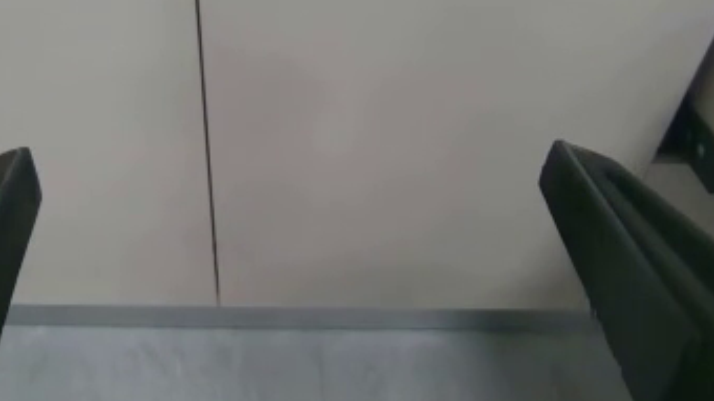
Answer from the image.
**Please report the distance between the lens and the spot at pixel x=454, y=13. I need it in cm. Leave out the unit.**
54.6

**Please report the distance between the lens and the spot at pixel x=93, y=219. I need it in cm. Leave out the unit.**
65.8

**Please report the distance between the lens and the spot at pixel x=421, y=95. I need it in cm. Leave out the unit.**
59.9

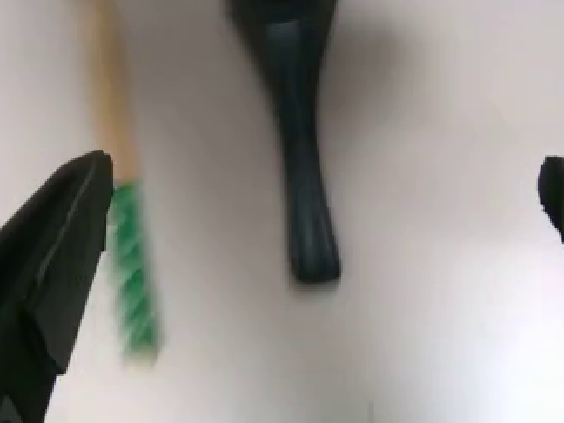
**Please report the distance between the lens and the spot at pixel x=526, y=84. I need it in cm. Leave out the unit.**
23.5

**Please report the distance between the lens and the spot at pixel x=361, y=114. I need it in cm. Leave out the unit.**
24.1

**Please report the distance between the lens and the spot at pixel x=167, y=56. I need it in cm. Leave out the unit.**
24.4

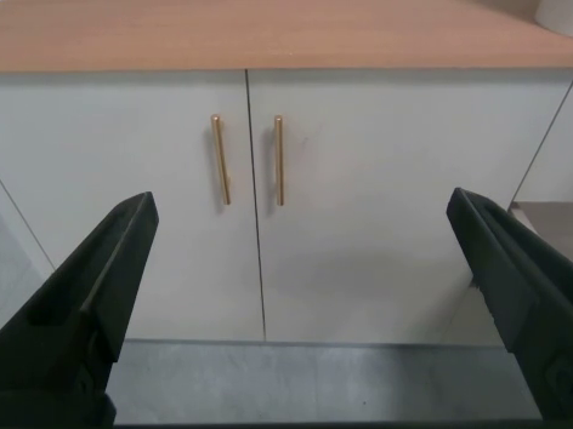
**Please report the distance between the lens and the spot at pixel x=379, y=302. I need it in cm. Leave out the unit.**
82.4

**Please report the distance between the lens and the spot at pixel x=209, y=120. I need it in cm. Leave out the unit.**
52.9

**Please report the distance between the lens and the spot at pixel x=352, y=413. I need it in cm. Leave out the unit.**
91.6

